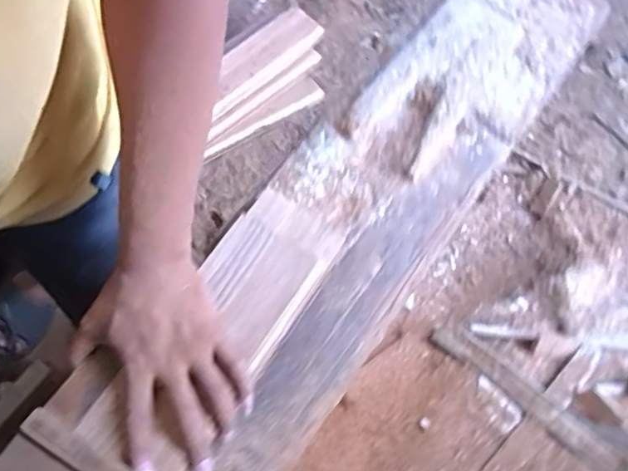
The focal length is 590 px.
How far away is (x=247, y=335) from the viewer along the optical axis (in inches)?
20.68

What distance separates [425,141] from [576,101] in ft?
3.430

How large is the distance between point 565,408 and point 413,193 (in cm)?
59.6

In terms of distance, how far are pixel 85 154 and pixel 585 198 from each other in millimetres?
1210

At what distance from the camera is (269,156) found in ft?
4.683

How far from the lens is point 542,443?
3.179 ft

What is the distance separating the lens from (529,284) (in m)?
1.235

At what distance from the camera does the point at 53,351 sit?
1177mm

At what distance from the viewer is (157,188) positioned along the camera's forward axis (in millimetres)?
459

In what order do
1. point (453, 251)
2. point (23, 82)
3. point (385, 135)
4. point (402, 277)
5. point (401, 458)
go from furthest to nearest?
point (453, 251)
point (401, 458)
point (385, 135)
point (402, 277)
point (23, 82)

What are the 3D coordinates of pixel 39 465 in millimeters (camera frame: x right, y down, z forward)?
(-222, 186, 464)

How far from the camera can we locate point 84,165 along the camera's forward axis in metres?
0.533

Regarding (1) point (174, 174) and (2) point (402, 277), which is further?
(2) point (402, 277)

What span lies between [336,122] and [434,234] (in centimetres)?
17.1

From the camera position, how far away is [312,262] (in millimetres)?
580

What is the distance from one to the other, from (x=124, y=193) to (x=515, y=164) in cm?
115.9

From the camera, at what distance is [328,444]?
1.016 metres

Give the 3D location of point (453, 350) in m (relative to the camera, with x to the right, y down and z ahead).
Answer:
(0.258, 0.214, 1.074)

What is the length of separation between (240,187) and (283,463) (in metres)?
0.918

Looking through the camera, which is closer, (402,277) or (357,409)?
(402,277)

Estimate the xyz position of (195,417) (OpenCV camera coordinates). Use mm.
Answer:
(-101, 156, 492)

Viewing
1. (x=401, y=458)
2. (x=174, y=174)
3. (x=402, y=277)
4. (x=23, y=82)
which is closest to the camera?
(x=23, y=82)

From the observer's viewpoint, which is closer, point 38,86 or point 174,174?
point 38,86
